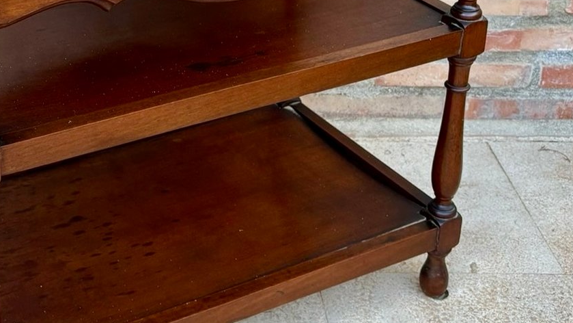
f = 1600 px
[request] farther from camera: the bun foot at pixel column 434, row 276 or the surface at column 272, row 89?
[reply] the bun foot at pixel column 434, row 276
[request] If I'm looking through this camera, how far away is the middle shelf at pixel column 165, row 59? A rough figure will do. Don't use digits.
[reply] one hundred seventy-four centimetres
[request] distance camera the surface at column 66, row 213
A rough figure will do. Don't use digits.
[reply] one hundred ninety-five centimetres
